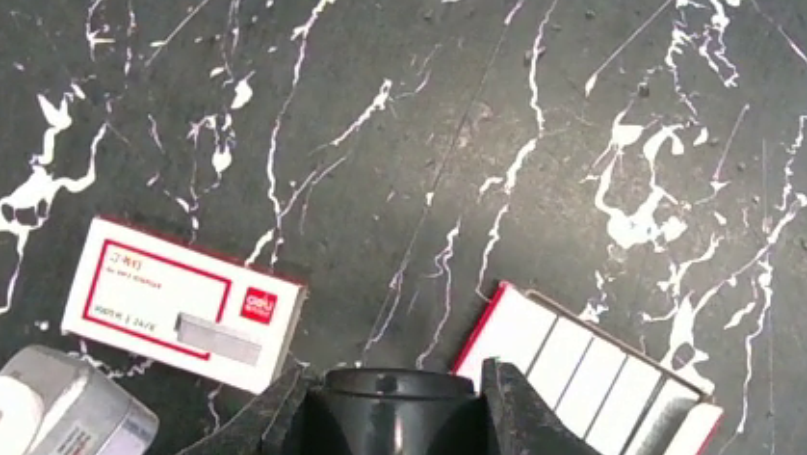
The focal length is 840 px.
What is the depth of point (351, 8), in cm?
26.8
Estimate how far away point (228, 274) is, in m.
0.258
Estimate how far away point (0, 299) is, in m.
0.277
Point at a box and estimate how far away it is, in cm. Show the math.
Pixel: (170, 303)
Opposite edges: (75, 272), (290, 341)
Size in the image = sqrt((290 - 75)**2 + (341 - 272)**2) = 226 px
Actual size ~ 7.1 cm
Distance from the camera = focal length * actual size / size in the image = 840 * 7.1 / 226 = 26.4 cm
